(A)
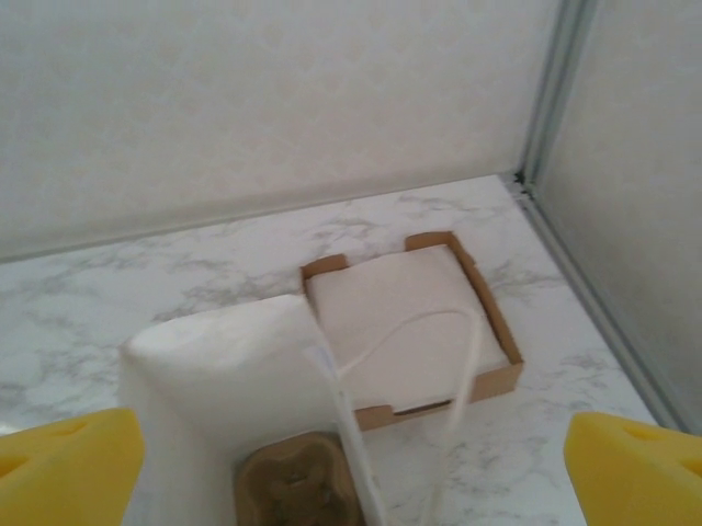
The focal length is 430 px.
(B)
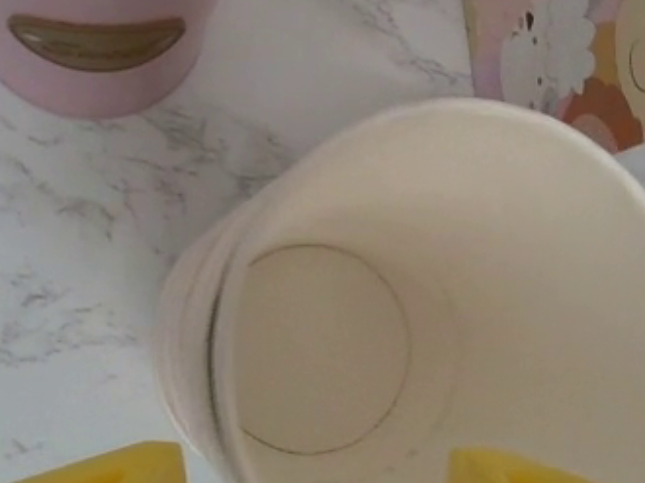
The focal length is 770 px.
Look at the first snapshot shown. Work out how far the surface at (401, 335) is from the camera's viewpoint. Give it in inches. 19.7
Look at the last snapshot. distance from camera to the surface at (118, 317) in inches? 13.0
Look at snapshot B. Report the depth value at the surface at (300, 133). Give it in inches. 14.5
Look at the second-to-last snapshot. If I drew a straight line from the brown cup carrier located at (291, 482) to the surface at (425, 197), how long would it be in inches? 18.2
